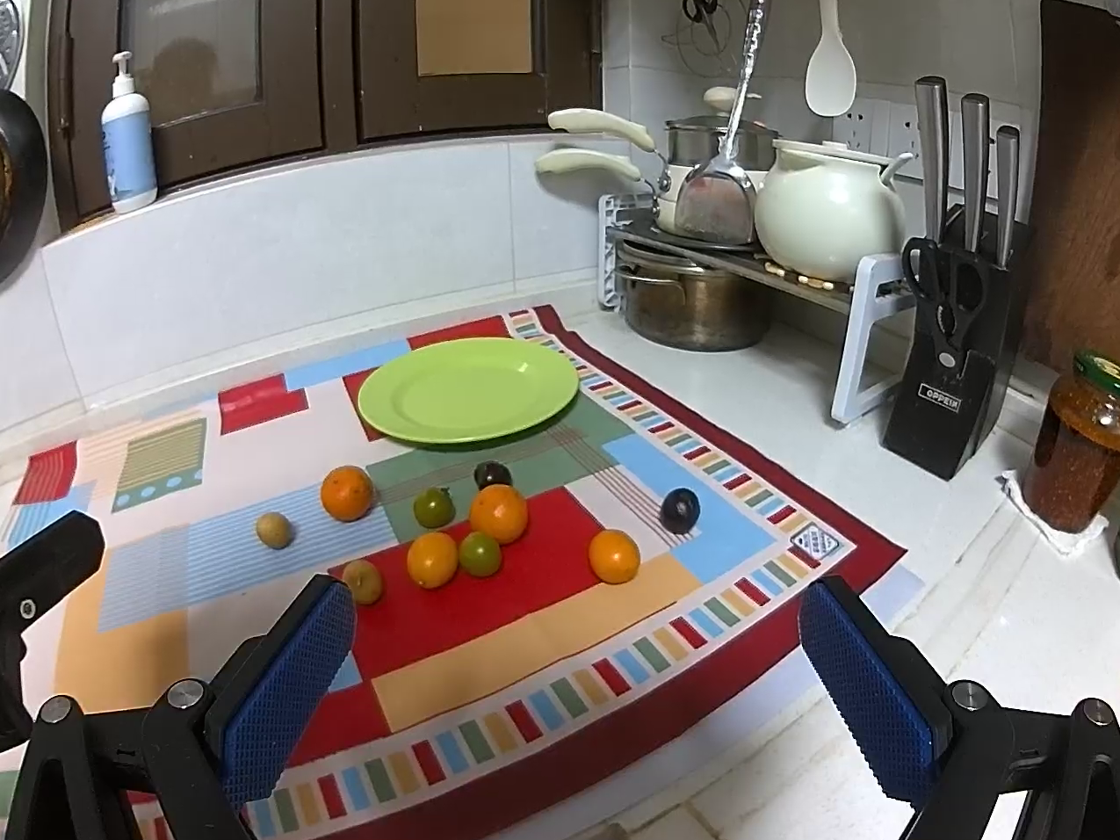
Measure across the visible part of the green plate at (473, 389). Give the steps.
Physical span: about 21.7 cm
Opposite edges: (357, 405), (577, 376)
Span in the image = sqrt((577 - 357)^2 + (405 - 376)^2) = 222 px
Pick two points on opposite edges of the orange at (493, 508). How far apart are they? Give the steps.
Physical span: about 3.9 cm
Opposite edges: (473, 498), (526, 526)
Span in the image = sqrt((526 - 473)^2 + (526 - 498)^2) = 60 px
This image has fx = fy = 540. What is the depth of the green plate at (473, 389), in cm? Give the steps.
Distance from the camera = focal length * physical span / span in the image = 540 * 21.7 / 222 = 52.8 cm
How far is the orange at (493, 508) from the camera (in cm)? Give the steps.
Distance from the camera = focal length * physical span / span in the image = 540 * 3.9 / 60 = 35.1 cm
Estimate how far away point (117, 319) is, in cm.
43.2
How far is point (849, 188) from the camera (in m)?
0.40
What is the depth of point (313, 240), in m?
0.53
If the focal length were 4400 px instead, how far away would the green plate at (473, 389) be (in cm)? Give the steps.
Distance from the camera = focal length * physical span / span in the image = 4400 * 21.7 / 222 = 430.1 cm
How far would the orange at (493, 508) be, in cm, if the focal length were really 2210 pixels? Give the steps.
Distance from the camera = focal length * physical span / span in the image = 2210 * 3.9 / 60 = 143.7 cm
